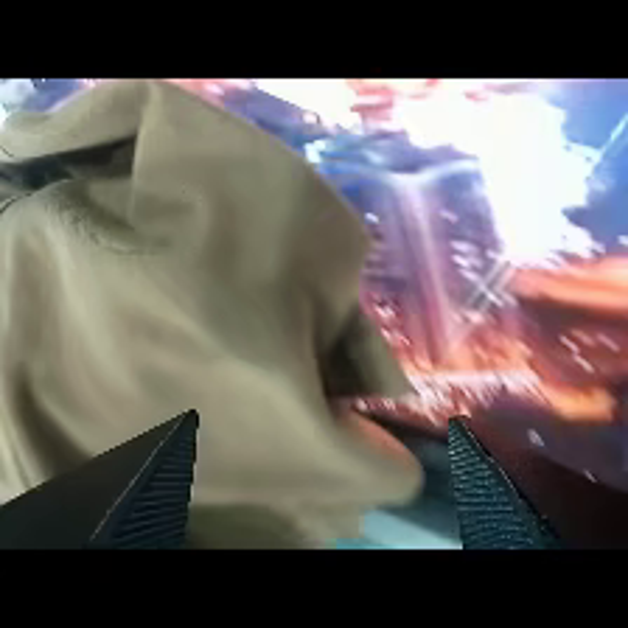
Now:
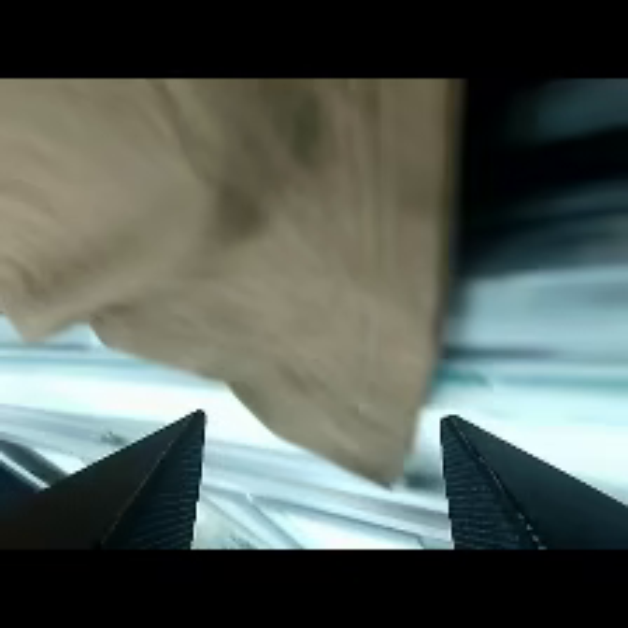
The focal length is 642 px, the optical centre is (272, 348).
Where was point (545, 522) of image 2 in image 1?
on the gripper
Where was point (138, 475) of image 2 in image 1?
on the gripper
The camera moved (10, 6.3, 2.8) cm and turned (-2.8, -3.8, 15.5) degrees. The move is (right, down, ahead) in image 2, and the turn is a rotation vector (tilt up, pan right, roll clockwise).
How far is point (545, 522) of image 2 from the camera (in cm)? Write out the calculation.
Same point in image 1: it moves with the camera, so can't triangulate
Depth by eye ≈ 12.1 cm
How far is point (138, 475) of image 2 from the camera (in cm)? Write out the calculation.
Same point in image 1: it moves with the camera, so can't triangulate
Depth by eye ≈ 13.5 cm
